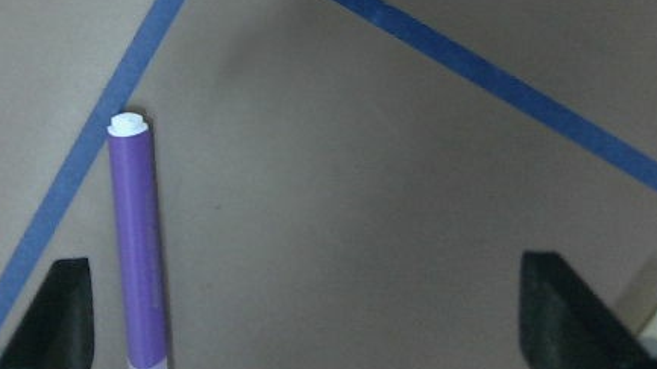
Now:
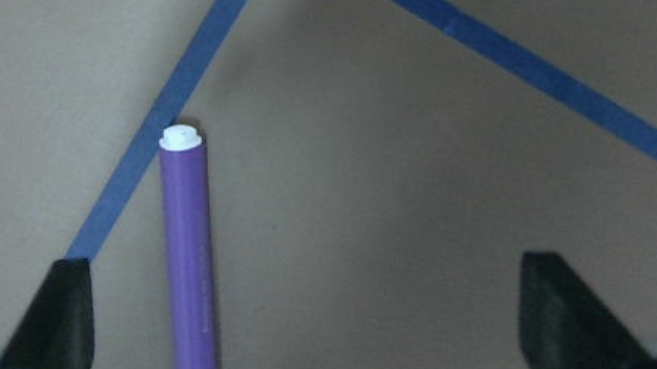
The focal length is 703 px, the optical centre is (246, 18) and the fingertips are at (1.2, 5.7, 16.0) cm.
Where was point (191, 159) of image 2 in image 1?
[138, 144]
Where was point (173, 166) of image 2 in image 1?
[121, 151]
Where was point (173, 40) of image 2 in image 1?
[119, 33]
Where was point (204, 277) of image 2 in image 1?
[152, 254]
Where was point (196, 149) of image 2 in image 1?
[142, 135]
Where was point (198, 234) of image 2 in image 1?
[145, 215]
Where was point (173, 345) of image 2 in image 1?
[125, 320]
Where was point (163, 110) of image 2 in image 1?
[111, 99]
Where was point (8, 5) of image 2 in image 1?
out of view
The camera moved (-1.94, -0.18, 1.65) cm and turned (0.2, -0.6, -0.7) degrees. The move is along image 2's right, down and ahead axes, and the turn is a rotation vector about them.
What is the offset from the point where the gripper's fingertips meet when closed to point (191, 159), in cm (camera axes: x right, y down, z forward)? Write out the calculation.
Same point in image 1: (138, 144)
Lens distortion: small
Without the rotation = (138, 144) rotated by (-0.2, 0.6, 0.7) degrees = (144, 145)
Parallax in x = 144 - 191 = -47 px
Pixels from centre = 144 - 246 = -102 px
Depth = (focal length · move right - pixels from centre · move ahead) / parallax = (703 · (-1.94) - (-102) · 1.65) / (-47) = (-1363.82 - (-168.3)) / (-47) = -1195.52 / (-47) = 25.4 cm
Right of the camera = (x - centre x) · depth / focal length = (191 - 246) · 25.4 / 703 = -2.0 cm
Down from the camera = (y - centre y) · depth / focal length = (159 - 18) · 25.4 / 703 = 5.1 cm
Offset = (right, down, depth) - fingertips = (-2.0, 5.1, 25.4) - (1.2, 5.7, 16.0) = (-3.2, -0.6, 9.4) cm
Would closing now pinch that exact spot? no
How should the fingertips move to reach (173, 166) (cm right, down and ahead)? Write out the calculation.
Same point in image 1: (121, 151)
Lens distortion: small
Without the rotation = (121, 151) rotated by (-0.2, 0.6, 0.7) degrees = (127, 152)
Parallax in x = 127 - 173 = -46 px
Pixels from centre = 127 - 246 = -119 px
Depth = (focal length · move right - pixels from centre · move ahead) / parallax = (703 · (-1.94) - (-119) · 1.65) / (-46) = (-1363.82 - (-196.35)) / (-46) = -1167.47 / (-46) = 25.4 cm
Right of the camera = (x - centre x) · depth / focal length = (173 - 246) · 25.4 / 703 = -2.6 cm
Down from the camera = (y - centre y) · depth / focal length = (166 - 18) · 25.4 / 703 = 5.3 cm
Offset = (right, down, depth) - fingertips = (-2.6, 5.3, 25.4) - (1.2, 5.7, 16.0) = (-3.8, -0.4, 9.4) cm
Would closing now pinch that exact spot? no
